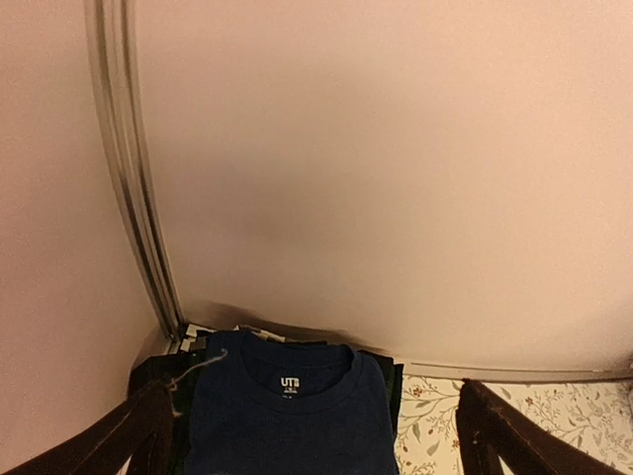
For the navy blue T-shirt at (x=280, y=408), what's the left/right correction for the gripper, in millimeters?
left 40
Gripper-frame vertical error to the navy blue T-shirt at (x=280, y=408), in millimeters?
down 255
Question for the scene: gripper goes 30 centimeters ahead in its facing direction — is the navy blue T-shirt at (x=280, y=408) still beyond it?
no
